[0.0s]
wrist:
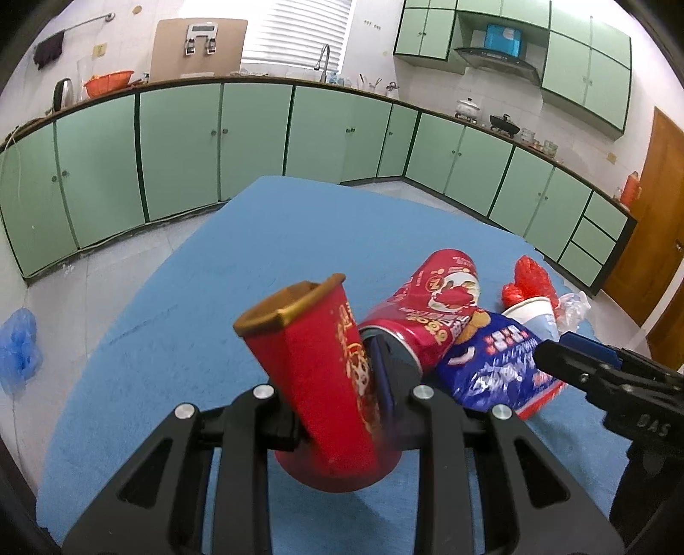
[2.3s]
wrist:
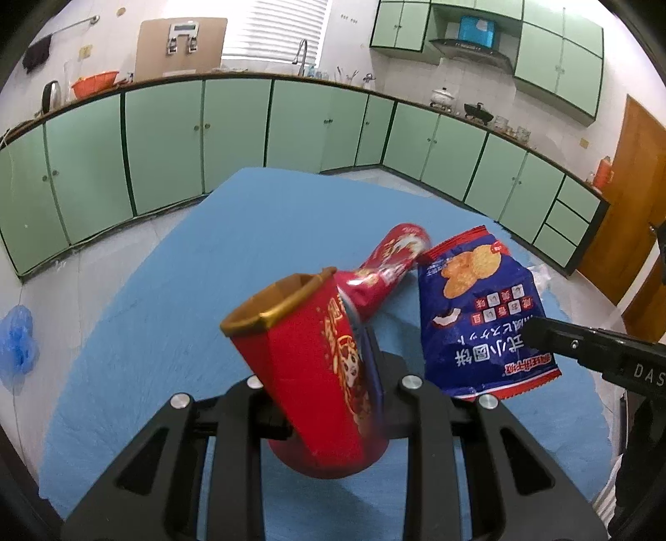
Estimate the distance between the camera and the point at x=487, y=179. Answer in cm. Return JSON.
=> {"value_cm": 177.8}
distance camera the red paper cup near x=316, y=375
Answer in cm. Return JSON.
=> {"value_cm": 5.9}
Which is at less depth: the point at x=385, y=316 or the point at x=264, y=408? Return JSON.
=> {"value": "point at x=264, y=408"}
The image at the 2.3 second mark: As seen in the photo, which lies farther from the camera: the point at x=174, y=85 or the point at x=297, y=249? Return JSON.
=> {"value": "point at x=174, y=85"}
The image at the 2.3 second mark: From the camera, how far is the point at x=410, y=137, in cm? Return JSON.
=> {"value_cm": 211.6}
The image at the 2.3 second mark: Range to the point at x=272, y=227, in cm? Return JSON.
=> {"value_cm": 31.2}
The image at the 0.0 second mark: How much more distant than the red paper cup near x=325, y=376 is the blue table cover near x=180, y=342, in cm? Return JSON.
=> {"value_cm": 10.5}
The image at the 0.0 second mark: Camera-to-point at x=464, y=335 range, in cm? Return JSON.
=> {"value_cm": 16.8}
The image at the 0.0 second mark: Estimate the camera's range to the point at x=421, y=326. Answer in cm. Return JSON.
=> {"value_cm": 15.1}
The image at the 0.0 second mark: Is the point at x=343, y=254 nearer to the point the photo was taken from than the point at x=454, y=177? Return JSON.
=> {"value": true}
